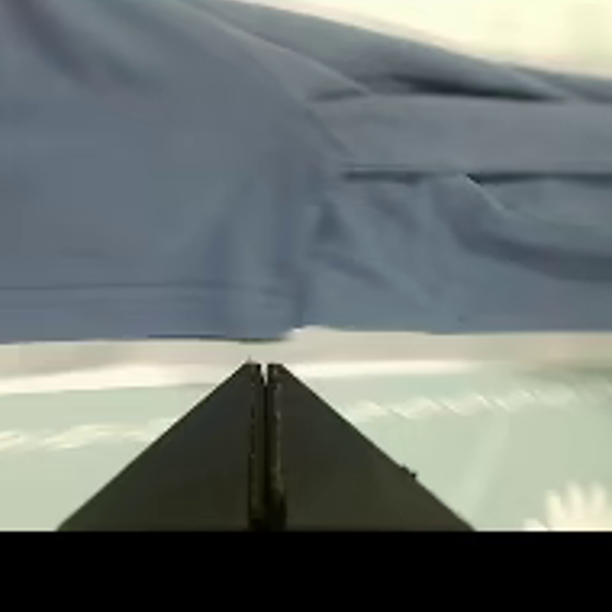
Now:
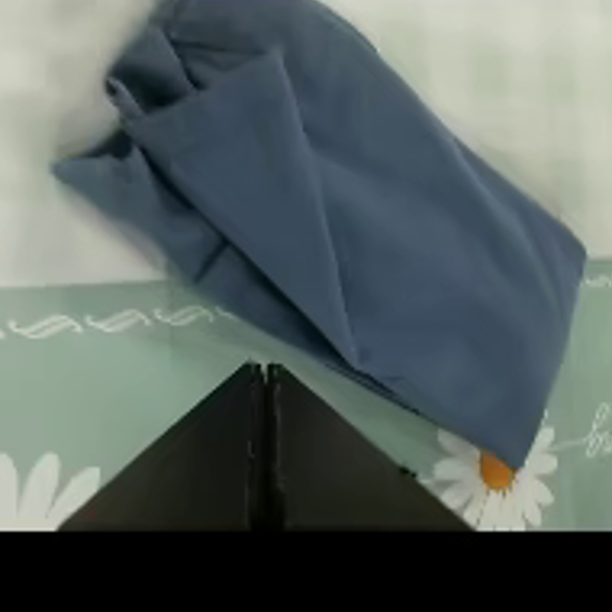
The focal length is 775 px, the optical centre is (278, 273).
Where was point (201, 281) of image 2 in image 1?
hidden
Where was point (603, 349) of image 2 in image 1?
out of view
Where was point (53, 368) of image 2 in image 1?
[84, 478]
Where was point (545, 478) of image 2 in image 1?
out of view
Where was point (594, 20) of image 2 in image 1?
out of view
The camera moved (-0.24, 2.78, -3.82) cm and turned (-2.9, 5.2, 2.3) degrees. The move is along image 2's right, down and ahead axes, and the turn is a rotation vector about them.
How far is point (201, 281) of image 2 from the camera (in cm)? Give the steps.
In image 1: hidden, so can't triangulate
Depth: about 38.6 cm
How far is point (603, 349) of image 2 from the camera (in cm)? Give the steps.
In image 1: out of view, so can't triangulate
Depth: about 57.2 cm
